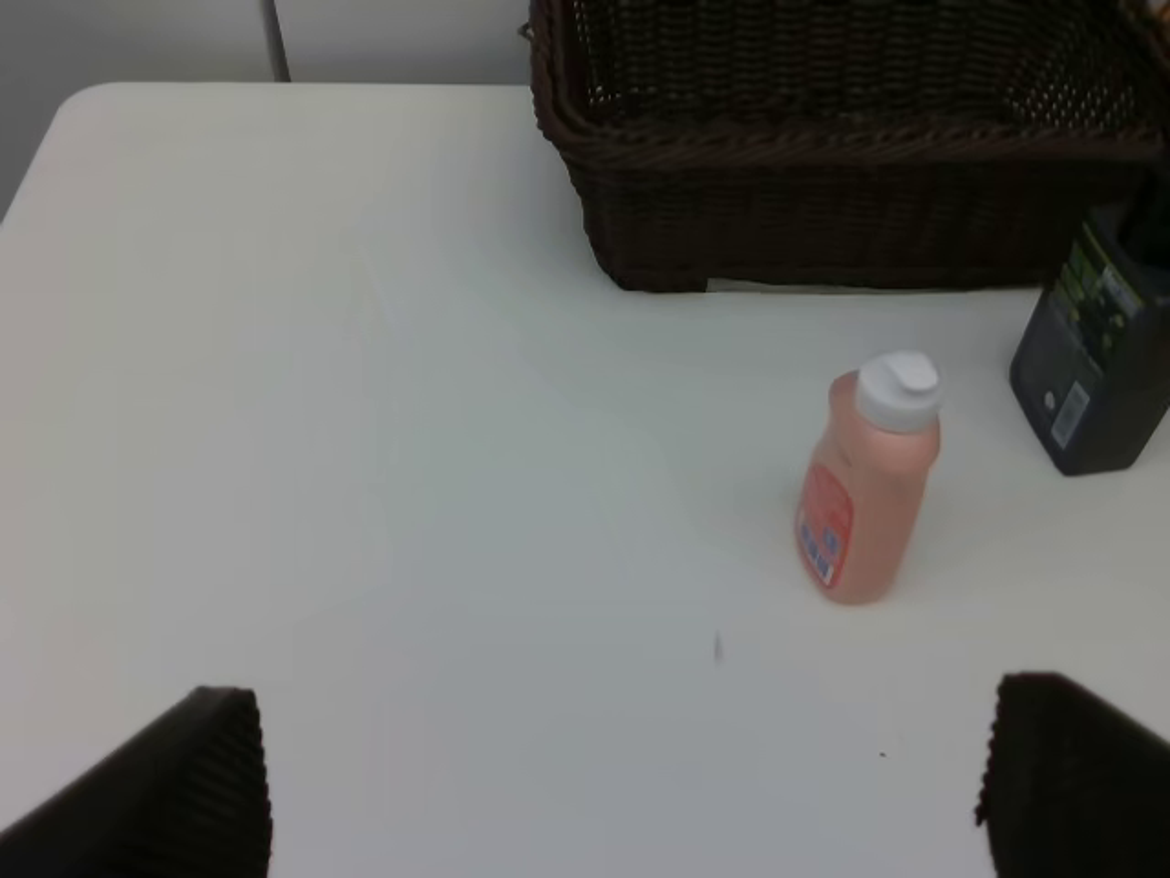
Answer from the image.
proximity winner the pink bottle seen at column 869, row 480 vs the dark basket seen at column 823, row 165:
The pink bottle
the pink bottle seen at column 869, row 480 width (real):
4.6 cm
